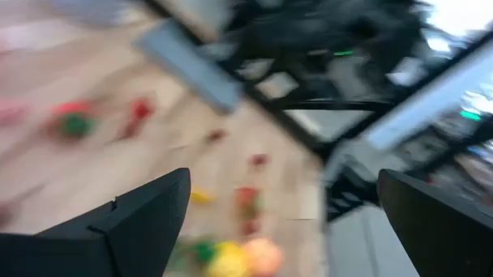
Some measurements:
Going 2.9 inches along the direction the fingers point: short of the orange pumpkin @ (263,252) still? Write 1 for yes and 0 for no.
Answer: 1
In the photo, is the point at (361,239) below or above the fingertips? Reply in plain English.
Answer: The point at (361,239) appears below the fingertips in the photo.
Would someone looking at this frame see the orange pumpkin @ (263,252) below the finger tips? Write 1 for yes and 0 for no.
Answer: 1.
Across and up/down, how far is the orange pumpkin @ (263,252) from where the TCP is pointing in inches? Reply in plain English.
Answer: Roughly 0 inches left and 9 inches down.
